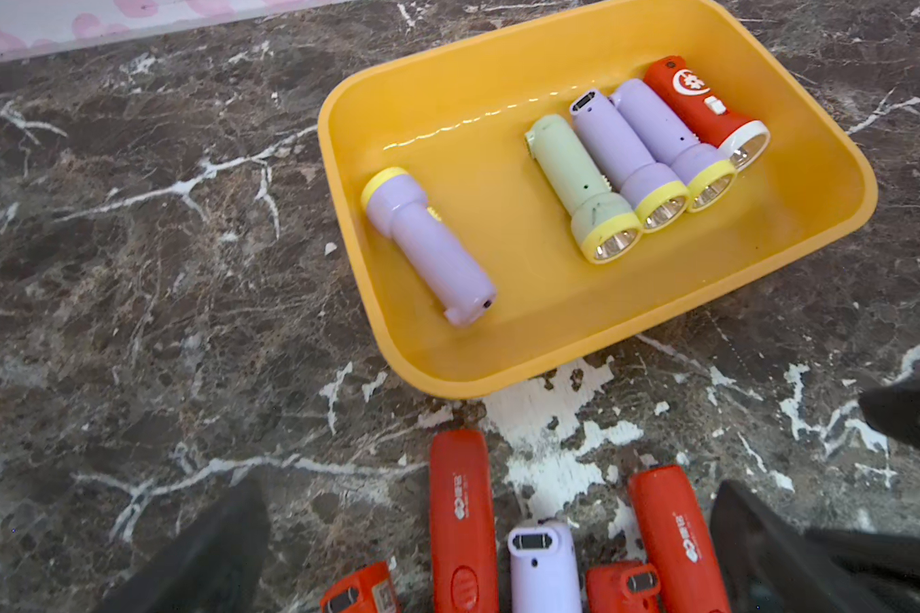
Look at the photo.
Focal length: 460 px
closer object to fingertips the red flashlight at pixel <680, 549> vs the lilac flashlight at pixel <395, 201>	the red flashlight
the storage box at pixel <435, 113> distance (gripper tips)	34 centimeters
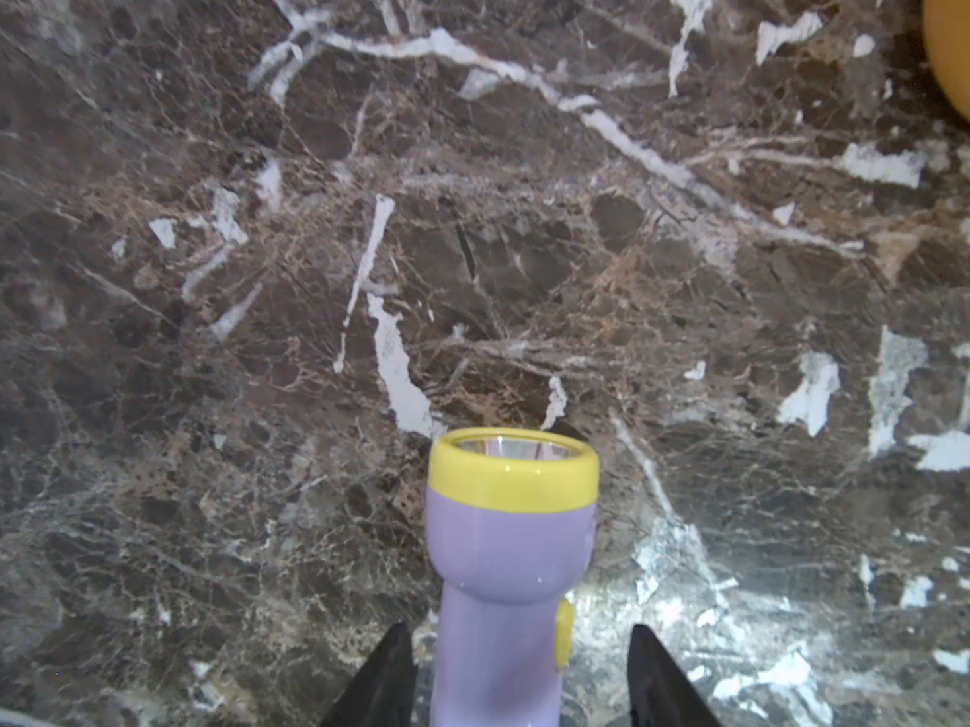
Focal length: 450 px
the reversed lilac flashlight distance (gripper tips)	3 centimeters
